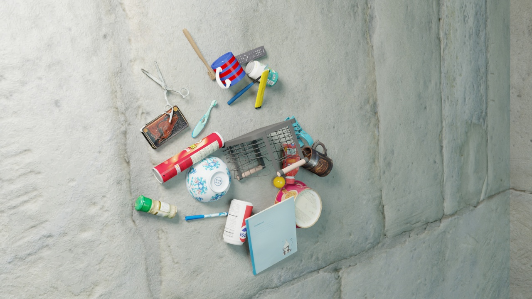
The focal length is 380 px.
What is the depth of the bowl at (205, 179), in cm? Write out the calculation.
Opposite edges: (208, 156), (208, 202)
Real span across the view ≈ 13.6 cm
Apparent span = 202 - 156 = 46 px
Depth = focal length × real span / apparent span = 380 × 13.6 / 46 = 112.3 cm
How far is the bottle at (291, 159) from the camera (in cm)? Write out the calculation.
Opposite edges: (292, 143), (290, 183)
Real span across the view ≈ 13.8 cm
Apparent span = √((292 - 290)² + (183 - 143)²) = 40 px
Depth = focal length × real span / apparent span = 380 × 13.8 / 40 = 131.1 cm
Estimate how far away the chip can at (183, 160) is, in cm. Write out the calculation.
Opposite edges: (155, 177), (222, 137)
Real span across the view ≈ 22.3 cm
Apparent span = √((222 - 155)² + (177 - 137)²) = 78 px
Depth = focal length × real span / apparent span = 380 × 22.3 / 78 = 108.6 cm
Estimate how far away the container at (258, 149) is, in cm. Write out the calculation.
Opposite edges: (227, 163), (298, 142)
Real span across the view ≈ 21.9 cm
Apparent span = √((298 - 227)² + (163 - 142)²) = 74 px
Depth = focal length × real span / apparent span = 380 × 21.9 / 74 = 112.5 cm
